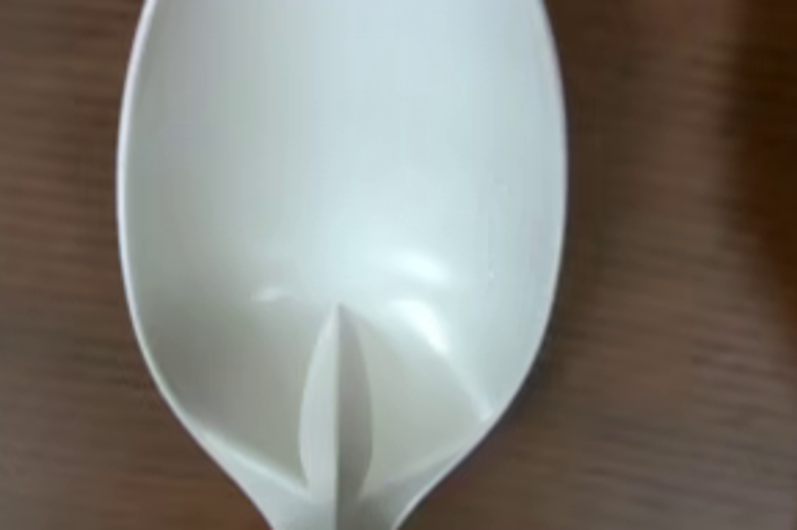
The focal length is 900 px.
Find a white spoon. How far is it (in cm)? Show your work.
Location: (343, 128)
Endpoints: (119, 187), (563, 187)
Span in the image = 563 - 119 = 444 px
Real span: about 4.2 cm
Distance = focal length * real span / span in the image = 900 * 4.2 / 444 = 8.5 cm
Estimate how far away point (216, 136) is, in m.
0.085
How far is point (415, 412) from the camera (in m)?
0.089
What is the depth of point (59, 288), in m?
0.090
